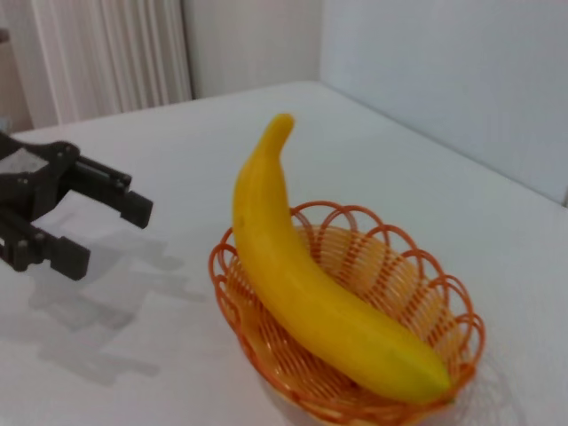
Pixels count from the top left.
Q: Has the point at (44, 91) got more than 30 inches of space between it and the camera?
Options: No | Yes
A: Yes
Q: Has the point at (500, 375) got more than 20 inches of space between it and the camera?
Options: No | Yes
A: No
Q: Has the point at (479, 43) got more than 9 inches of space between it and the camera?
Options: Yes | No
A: Yes
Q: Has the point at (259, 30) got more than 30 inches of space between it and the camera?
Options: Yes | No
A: Yes
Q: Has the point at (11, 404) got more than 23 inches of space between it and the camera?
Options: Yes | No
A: No
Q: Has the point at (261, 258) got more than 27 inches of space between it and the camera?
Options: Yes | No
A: No
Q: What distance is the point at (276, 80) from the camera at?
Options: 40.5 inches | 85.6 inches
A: 40.5 inches
